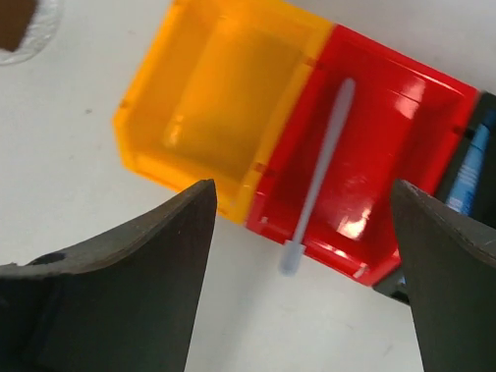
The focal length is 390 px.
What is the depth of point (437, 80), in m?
0.287
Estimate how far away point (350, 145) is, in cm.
35.9
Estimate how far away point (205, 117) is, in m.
0.366
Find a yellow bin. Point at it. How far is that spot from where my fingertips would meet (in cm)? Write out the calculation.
Where the fingertips would meet: pixel (301, 187), depth: about 14.9 cm
Yellow bin: pixel (207, 104), depth: about 36.6 cm
Ahead = object depth - fingertip depth = 36.6 - 14.9 = 21.7 cm
Right of the fingertips: about -9.1 cm
Down from the fingertips: about -5.4 cm
Distance = sqrt(ahead^2 + right^2 + down^2) = sqrt(21.7^2 + (-9.1)^2 + (-5.4)^2) = 24.1 cm
